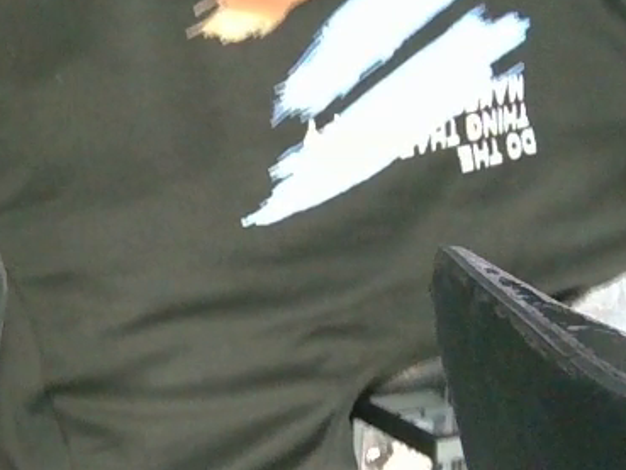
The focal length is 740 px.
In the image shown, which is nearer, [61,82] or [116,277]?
[61,82]

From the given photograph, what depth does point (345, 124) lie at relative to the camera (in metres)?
0.390

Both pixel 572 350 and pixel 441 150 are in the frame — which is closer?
pixel 572 350

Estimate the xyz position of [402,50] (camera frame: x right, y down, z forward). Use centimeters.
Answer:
(4.8, -10.2, 40.6)

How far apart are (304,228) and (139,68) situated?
0.118 metres

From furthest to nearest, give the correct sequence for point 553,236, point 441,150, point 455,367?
1. point 553,236
2. point 441,150
3. point 455,367

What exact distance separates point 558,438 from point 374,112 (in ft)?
1.025

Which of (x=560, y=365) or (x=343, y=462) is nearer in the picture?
(x=560, y=365)

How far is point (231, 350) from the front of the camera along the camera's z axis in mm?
361

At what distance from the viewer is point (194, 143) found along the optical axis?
0.344 metres

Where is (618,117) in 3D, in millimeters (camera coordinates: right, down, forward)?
(196, -77, 496)

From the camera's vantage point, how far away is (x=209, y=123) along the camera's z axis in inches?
13.66

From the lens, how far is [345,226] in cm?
39.4

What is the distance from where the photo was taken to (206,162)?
0.349m

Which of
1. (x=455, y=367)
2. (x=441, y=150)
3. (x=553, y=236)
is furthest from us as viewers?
(x=553, y=236)

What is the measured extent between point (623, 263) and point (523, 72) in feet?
0.471

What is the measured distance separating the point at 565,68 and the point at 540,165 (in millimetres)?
65

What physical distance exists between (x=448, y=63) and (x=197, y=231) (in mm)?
180

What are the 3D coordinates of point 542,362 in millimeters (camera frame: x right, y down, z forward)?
(30, 17, 104)

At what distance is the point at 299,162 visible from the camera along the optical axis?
0.377 metres

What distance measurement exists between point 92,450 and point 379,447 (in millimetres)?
160

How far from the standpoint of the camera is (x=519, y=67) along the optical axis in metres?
0.453

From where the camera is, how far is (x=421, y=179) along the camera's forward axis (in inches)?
16.50
